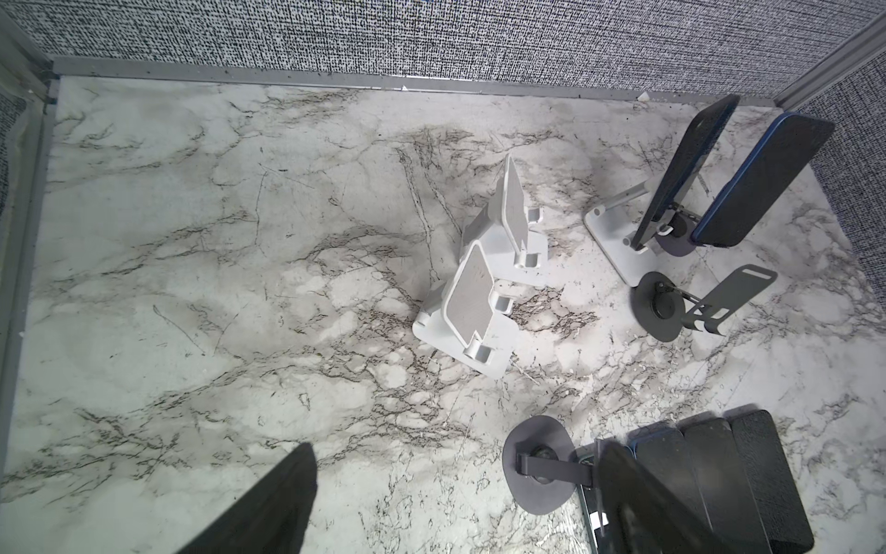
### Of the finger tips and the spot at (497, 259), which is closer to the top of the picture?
The spot at (497, 259)

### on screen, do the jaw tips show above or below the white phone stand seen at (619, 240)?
Below

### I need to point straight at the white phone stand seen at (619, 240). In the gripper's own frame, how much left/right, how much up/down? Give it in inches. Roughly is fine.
Right: 9 inches, then down: 2 inches

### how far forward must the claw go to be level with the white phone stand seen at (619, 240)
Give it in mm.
Approx. 334 millimetres

